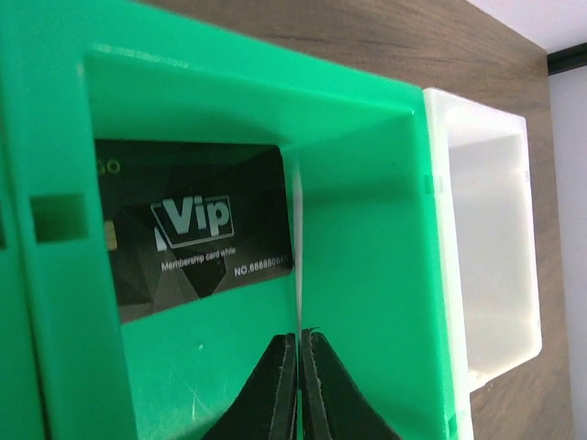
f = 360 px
In the real scene, the spot at (360, 181) and the spot at (395, 288) are separated by 43 millimetres, point to point.
Along the camera's viewing axis, the spot at (395, 288) is 136 millimetres out.
Looking through the camera, the spot at (152, 143) is about 116 millimetres away.
From the spot at (152, 143) to the spot at (448, 117) it is 111 millimetres.
Measured from the camera, the farther of the spot at (283, 27) and the spot at (360, 181) is the spot at (283, 27).
A string stretched from the spot at (156, 324) to the spot at (384, 369) would measure 91 millimetres.
The depth of the spot at (156, 324) is 136 millimetres.
Seen from the camera, the spot at (448, 117) lies at a depth of 141 millimetres.
